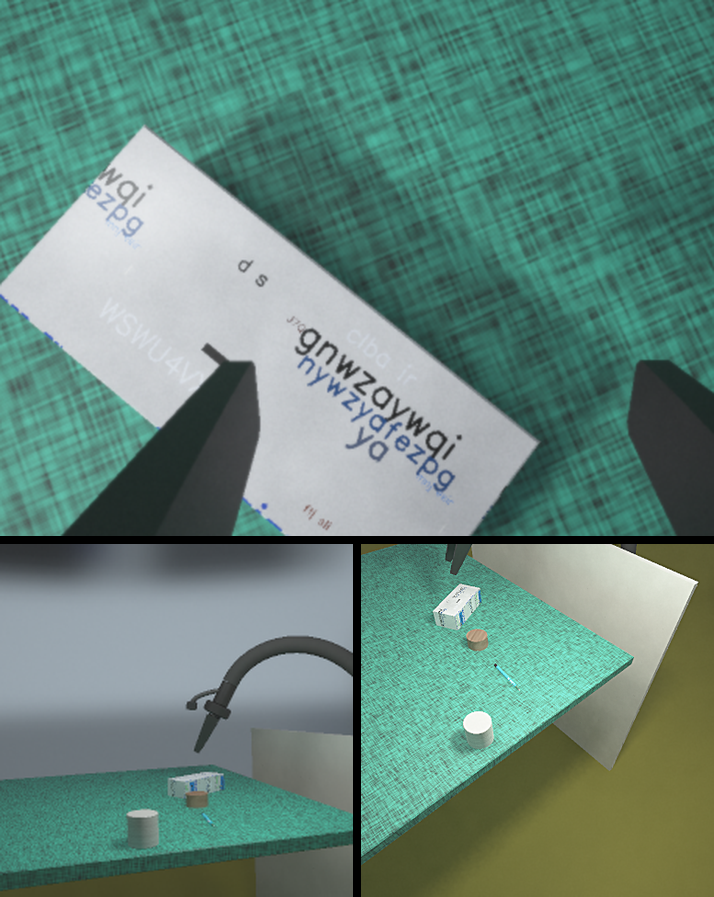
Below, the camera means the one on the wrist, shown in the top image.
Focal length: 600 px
(1) need distance the point at 32,120 to the box seen at 325,360
Answer in centimeters. No need to be exact. Say it as you would aloud.
Solution: Seventeen centimetres.
(2) How far does the box seen at 325,360 lie from the point of view of this shot in centimeters? No need to be exact. Say it as you would aloud.
Solution: Nineteen centimetres.
(3) Tell me how far into the scene the point at 662,292 sits, measured from the camera. Answer in centimeters. No need to be exact. Say it as you would aloud.
Solution: Twenty-four centimetres.
(4) If I'm looking through this camera, how far away is the point at 284,94 in centimeters? No need to be exact. Say it as you would aloud.
Solution: Twenty-five centimetres.
(5) depth from camera for the point at 43,77
Answer in centimeters. No need to be exact. Say it as you would aloud.
Solution: Twenty-six centimetres.
